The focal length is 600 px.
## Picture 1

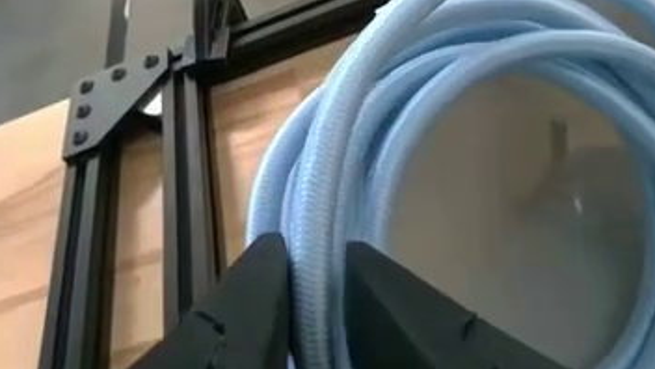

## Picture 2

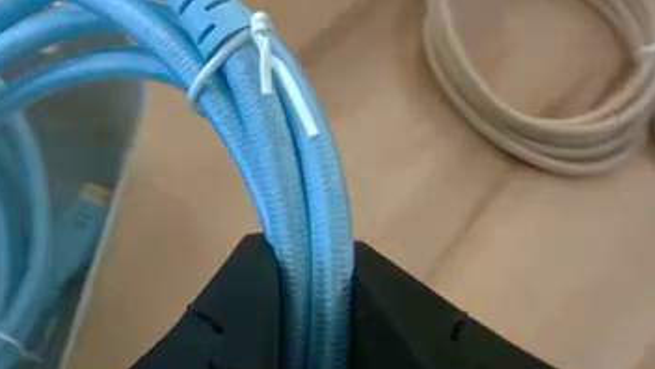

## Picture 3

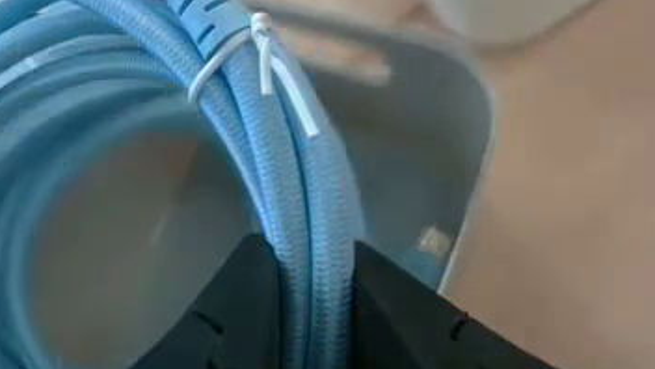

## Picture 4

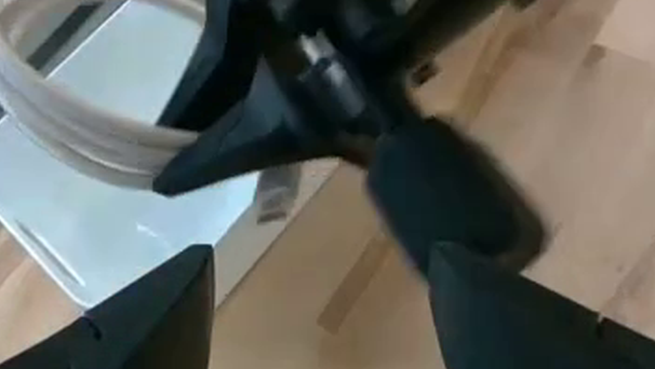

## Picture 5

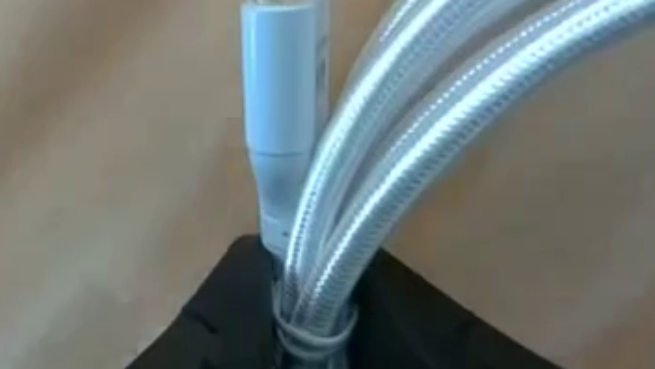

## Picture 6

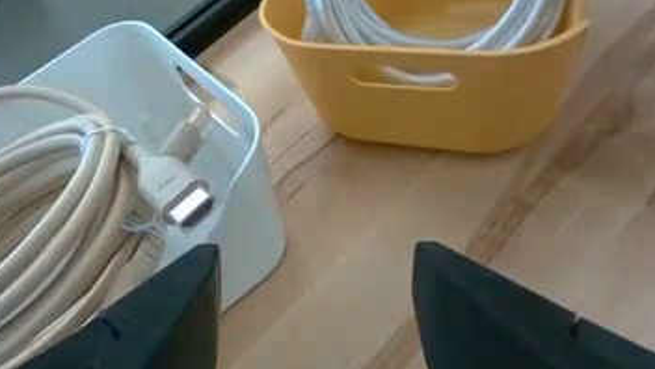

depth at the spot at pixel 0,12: 223.3 centimetres
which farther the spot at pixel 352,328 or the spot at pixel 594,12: the spot at pixel 594,12
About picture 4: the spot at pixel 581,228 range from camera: 31.4 centimetres
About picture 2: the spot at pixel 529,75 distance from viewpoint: 33.7 centimetres
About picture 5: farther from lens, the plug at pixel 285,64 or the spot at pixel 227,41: the spot at pixel 227,41
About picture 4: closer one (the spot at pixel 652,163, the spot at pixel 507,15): the spot at pixel 652,163
